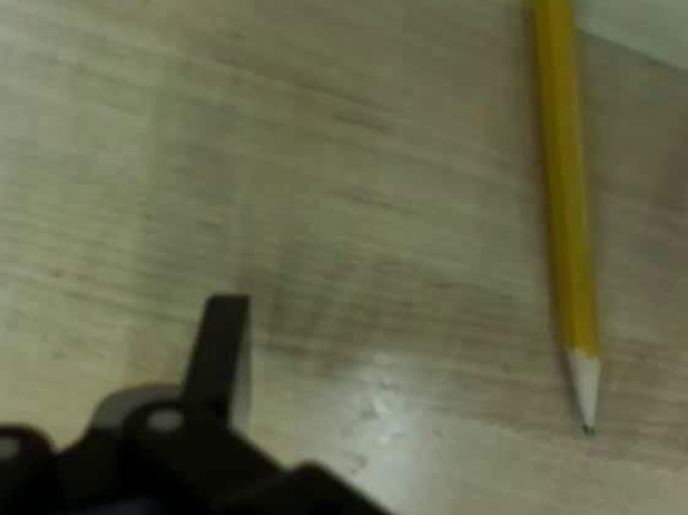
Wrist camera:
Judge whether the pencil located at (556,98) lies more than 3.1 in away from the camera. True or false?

True.

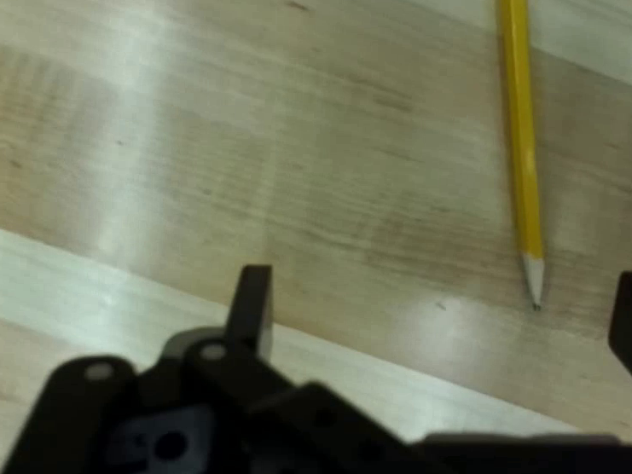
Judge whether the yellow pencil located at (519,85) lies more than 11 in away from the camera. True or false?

False.

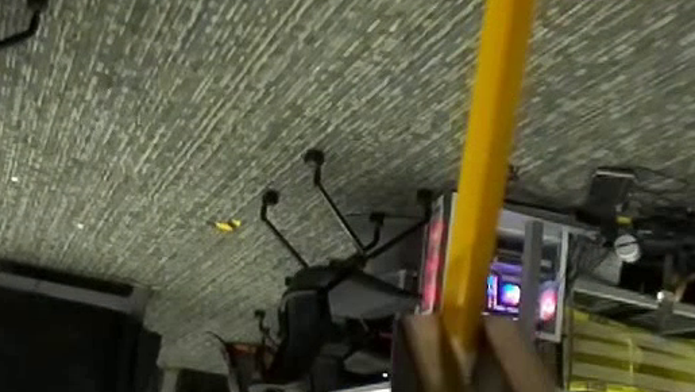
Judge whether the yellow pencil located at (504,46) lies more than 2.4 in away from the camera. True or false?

True.

